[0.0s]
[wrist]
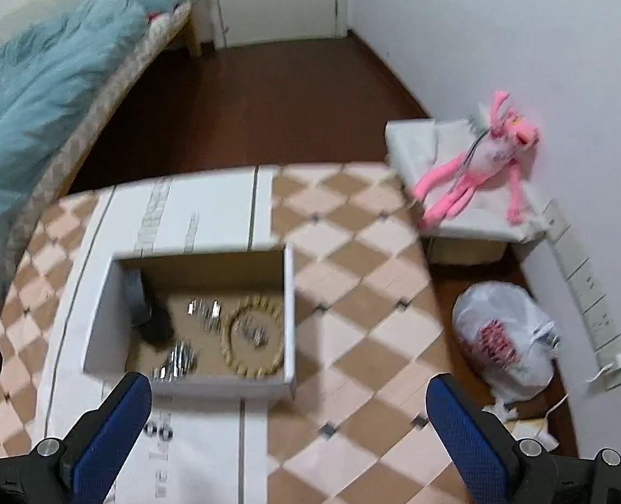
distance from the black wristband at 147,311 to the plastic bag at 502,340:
24.6 inches
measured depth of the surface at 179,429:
10.2 inches
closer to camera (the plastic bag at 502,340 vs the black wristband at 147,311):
The black wristband
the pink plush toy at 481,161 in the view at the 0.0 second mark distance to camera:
29.5 inches
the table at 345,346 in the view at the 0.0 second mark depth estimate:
12.2 inches
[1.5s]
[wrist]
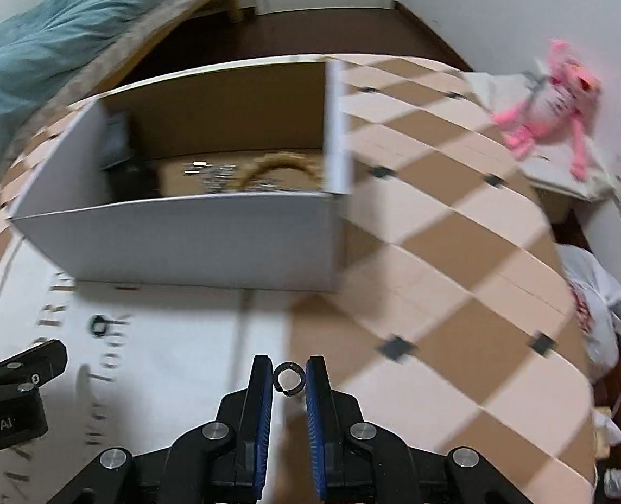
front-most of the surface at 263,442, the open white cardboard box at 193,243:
The surface at 263,442
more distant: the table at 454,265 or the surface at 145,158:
The surface at 145,158
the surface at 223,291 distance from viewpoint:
6.9 inches
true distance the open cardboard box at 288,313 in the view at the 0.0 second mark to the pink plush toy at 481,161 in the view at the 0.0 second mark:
28.6 inches
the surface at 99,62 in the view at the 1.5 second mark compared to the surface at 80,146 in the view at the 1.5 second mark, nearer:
The surface at 80,146 in the view at the 1.5 second mark
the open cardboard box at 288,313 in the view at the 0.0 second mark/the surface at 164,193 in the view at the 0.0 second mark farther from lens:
The surface at 164,193 in the view at the 0.0 second mark
